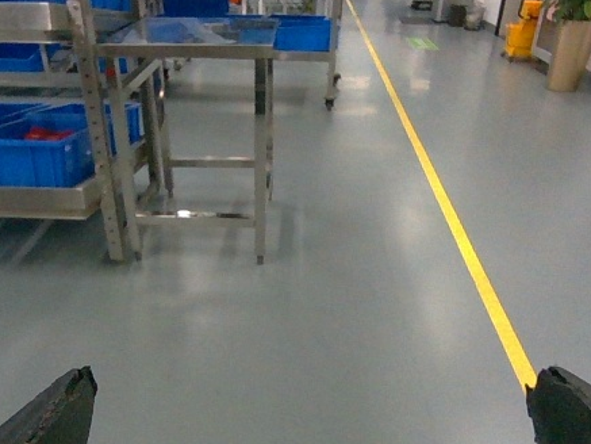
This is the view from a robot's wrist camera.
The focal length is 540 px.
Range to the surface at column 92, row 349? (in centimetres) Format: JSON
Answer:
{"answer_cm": 154.5}
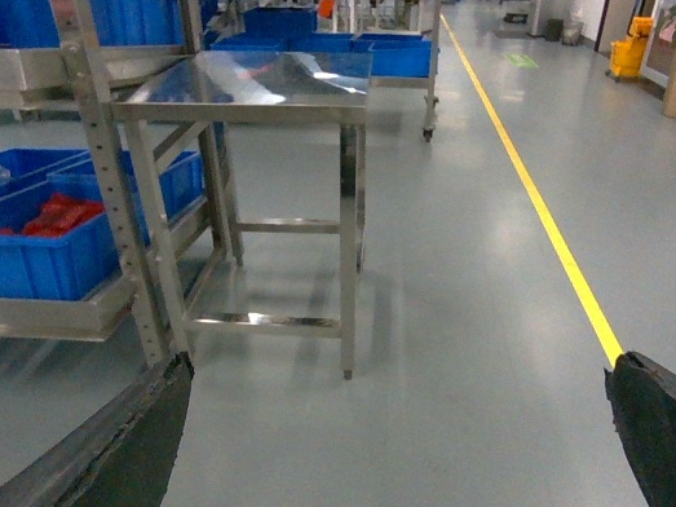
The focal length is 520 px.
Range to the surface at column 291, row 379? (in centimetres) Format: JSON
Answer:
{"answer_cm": 146.6}
